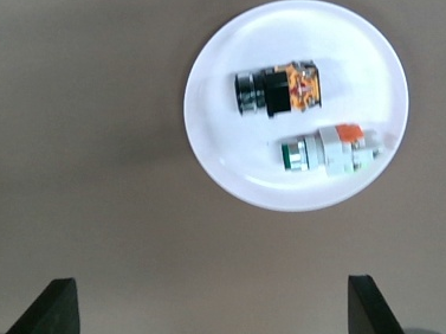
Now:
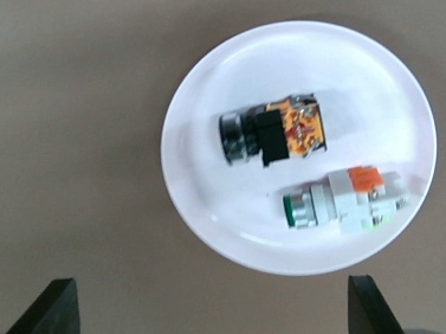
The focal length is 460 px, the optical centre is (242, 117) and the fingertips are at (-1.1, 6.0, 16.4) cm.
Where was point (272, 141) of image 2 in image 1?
[277, 97]
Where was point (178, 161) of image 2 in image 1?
[196, 110]
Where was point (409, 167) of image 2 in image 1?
[385, 126]
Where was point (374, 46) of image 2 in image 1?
[365, 25]
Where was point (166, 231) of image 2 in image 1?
[179, 170]
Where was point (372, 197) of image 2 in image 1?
[354, 147]
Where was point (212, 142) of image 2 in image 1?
[226, 96]
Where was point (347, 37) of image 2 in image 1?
[344, 16]
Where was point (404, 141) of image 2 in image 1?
[382, 105]
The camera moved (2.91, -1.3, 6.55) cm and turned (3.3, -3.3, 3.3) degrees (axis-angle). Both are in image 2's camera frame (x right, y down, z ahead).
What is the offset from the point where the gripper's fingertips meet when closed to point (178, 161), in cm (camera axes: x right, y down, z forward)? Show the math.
In image 1: (196, 110)
Lens distortion: small
With the camera's turn undone = (196, 110) rotated by (-3.3, 3.3, -3.3) degrees = (223, 138)
Shift in x = 223 - 178 = 45 px
Pixels from centre = 223 - 242 = -19 px
Depth = (focal length * move right - pixels from centre * move ahead) / shift = (460 * 2.91 - (-19) * 6.55) / 45 = (1338.6 - (-124.45)) / 45 = 1463.05 / 45 = 32.5 cm
Right of the camera = (x - centre x) * depth / focal length = (178 - 242) * 32.5 / 460 = -4.5 cm
Down from the camera = (y - centre y) * depth / focal length = (161 - 117) * 32.5 / 460 = 3.1 cm
From the fingertips = (right, down, depth) - fingertips = (-4.5, 3.1, 32.5) - (-1.1, 6.0, 16.4) = (-3.4, -2.9, 16.1) cm
Between the fingers? no
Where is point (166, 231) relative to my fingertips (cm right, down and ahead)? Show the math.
In image 1: (179, 170)
Lens distortion: small
With the camera's turn undone = (179, 170) rotated by (-3.3, 3.3, -3.3) degrees = (209, 199)
Shift in x = 209 - 166 = 43 px
Pixels from centre = 209 - 242 = -33 px
Depth = (focal length * move right - pixels from centre * move ahead) / shift = (460 * 2.91 - (-33) * 6.55) / 43 = (1338.6 - (-216.15)) / 43 = 1554.75 / 43 = 36.2 cm
Right of the camera = (x - centre x) * depth / focal length = (166 - 242) * 36.2 / 460 = -6.0 cm
Down from the camera = (y - centre y) * depth / focal length = (231 - 117) * 36.2 / 460 = 9.0 cm
From the fingertips = (right, down, depth) - fingertips = (-6.0, 9.0, 36.2) - (-1.1, 6.0, 16.4) = (-4.9, 3.0, 19.8) cm
Between the fingers? no
